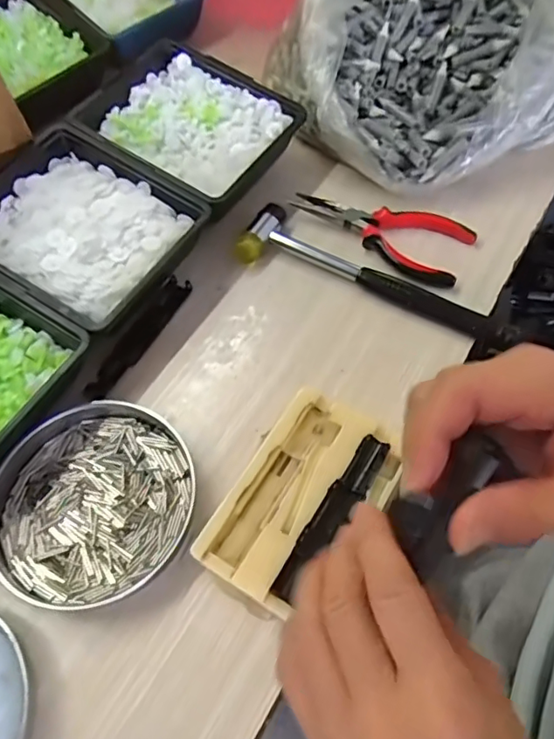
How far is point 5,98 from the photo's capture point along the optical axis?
0.428 metres

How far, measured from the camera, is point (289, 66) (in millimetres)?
531

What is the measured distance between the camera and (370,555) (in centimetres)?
21.4

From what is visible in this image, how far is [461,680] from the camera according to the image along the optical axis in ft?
0.634

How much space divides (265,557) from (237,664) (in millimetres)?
64

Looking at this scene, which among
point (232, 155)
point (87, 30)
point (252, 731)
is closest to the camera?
point (252, 731)

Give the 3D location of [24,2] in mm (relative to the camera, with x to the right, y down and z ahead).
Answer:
(-278, -405, 607)

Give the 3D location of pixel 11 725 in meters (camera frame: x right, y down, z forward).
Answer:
(-0.145, 0.195, 0.302)

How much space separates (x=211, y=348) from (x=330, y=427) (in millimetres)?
122

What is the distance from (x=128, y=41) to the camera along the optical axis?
59.9 centimetres

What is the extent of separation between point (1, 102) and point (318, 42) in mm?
266

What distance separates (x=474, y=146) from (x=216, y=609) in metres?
0.419

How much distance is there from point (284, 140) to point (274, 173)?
4.3cm

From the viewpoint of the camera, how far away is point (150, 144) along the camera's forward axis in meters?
0.494

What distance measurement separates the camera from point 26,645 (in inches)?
13.23

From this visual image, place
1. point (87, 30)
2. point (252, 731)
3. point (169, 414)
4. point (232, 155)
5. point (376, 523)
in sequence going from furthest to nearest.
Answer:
point (87, 30), point (232, 155), point (169, 414), point (252, 731), point (376, 523)

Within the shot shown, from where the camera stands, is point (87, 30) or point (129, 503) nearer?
point (129, 503)

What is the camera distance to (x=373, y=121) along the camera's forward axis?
0.499 m

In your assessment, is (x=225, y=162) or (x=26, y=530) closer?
(x=26, y=530)

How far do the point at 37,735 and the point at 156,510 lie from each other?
0.138 m

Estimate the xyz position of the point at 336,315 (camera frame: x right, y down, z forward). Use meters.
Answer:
(0.048, -0.043, 0.443)

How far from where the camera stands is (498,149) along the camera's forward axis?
0.482 m

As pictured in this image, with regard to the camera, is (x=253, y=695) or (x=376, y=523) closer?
(x=376, y=523)
